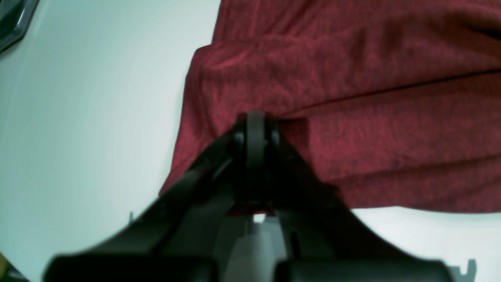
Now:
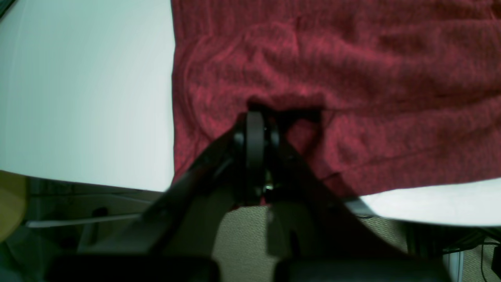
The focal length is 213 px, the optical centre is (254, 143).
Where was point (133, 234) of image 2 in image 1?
on the gripper
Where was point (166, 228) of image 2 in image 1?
on the gripper
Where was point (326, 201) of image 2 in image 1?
on the gripper
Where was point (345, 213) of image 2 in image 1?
on the gripper
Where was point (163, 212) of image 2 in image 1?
on the gripper
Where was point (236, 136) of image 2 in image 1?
on the gripper
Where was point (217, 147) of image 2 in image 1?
on the gripper
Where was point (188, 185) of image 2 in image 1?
on the gripper
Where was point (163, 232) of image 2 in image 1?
on the gripper
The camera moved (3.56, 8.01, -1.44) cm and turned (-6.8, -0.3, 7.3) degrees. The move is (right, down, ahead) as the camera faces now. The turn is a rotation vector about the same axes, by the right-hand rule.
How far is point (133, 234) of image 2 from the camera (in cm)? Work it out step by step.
In image 1: it moves with the camera, so can't triangulate
Depth ≈ 5.2 cm
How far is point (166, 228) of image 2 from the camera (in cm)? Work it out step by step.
In image 1: it moves with the camera, so can't triangulate
Depth ≈ 5.4 cm
